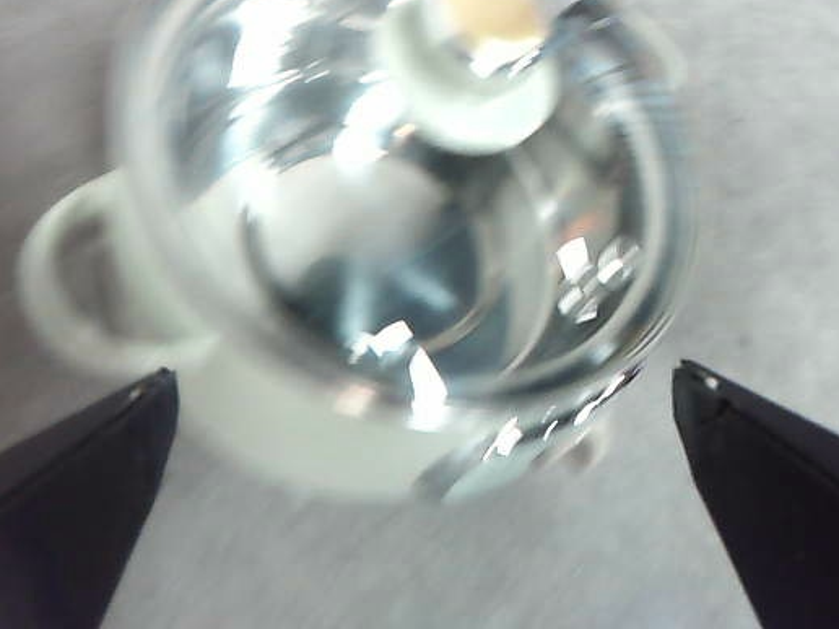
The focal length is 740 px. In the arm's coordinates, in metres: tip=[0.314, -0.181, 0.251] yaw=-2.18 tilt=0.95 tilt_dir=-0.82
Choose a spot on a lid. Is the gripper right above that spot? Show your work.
Lid: pixel (470, 221)
Spot straight below the gripper: (280, 581)
Offset right in the image: about 0.086 m
Offset up in the image: about 0.187 m
Image right, in the arm's axes = (cos(yaw), sin(yaw)) = (cos(-2.18), sin(-2.18)) = (-0.572, -0.820)
Image up, in the arm's axes = (-sin(yaw), cos(yaw)) = (0.820, -0.572)
Move = offset right * image right + offset up * image up = 0.086 * (-0.572, -0.820) + 0.187 * (0.820, -0.572) = (0.104, -0.177) m
Goal = tip + move = (0.314, -0.181) + (0.104, -0.177) = (0.418, -0.358) m
Length of the move = sqrt(0.104^2 + (-0.177)^2) = 0.205 m
Lined up (within 0.02 m)? 0.205 >= 0.02, so no
